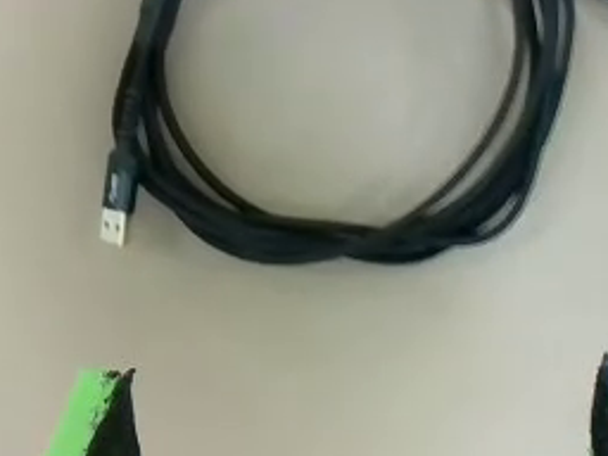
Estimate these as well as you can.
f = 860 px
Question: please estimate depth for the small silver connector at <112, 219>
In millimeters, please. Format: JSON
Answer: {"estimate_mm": 315}

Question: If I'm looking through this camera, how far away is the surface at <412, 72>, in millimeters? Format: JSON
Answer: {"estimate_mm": 321}

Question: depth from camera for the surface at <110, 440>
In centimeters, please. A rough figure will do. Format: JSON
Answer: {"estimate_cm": 13}

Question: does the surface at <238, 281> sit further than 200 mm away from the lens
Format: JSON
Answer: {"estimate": true}

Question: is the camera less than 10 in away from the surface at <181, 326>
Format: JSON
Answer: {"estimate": false}

